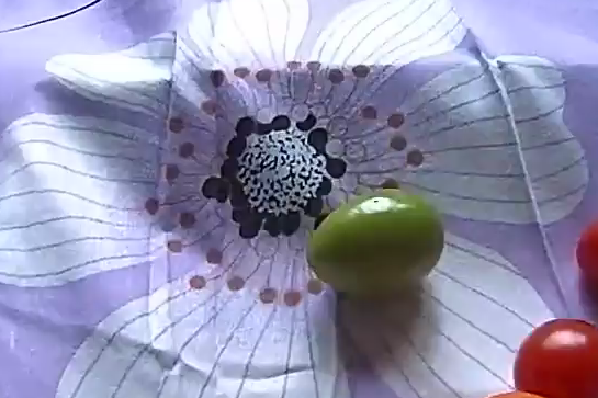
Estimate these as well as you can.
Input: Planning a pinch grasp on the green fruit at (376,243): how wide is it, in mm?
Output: Somewhere near 44 mm.
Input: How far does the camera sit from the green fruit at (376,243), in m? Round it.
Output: I'd estimate 0.21 m.
